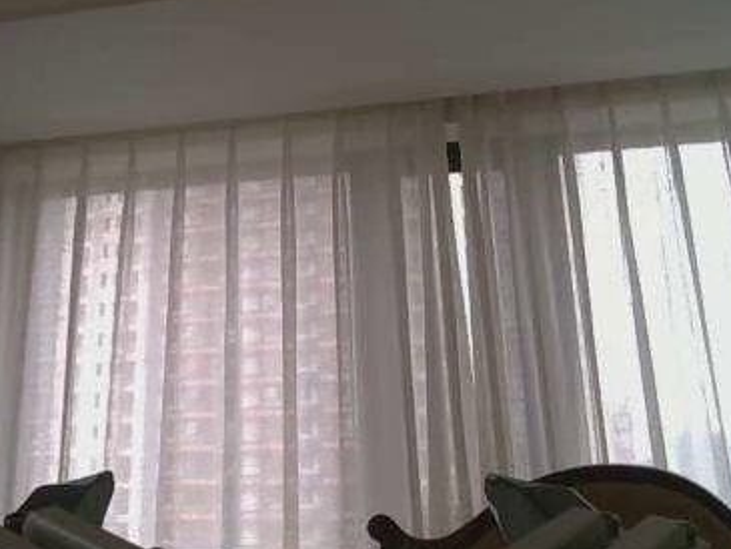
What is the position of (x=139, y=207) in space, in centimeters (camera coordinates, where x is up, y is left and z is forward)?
(23.9, 80.2, 272.7)

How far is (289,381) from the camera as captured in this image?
248.5 centimetres

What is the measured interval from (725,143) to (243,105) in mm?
1516

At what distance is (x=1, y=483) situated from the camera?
2.463m

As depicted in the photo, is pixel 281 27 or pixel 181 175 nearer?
pixel 281 27

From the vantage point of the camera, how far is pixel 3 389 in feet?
8.427

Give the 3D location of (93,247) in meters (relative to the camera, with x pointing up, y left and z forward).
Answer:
(0.097, 0.962, 2.693)

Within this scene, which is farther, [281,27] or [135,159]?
[135,159]

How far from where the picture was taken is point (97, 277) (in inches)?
104.63

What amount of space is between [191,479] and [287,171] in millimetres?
1082

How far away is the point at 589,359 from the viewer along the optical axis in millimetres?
2456

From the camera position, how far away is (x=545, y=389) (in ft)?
8.014

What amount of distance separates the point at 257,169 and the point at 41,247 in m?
0.832

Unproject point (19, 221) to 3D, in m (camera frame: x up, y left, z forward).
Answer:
(0.198, 1.273, 2.766)

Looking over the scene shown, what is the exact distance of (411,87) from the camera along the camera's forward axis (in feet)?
8.136

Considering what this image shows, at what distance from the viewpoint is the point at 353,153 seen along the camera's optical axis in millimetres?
2722

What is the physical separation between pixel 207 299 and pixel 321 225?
0.456 metres

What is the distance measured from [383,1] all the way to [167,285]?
3.869 ft

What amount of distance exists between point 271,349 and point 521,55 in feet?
3.799

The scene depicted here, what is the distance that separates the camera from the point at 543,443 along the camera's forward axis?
7.848ft
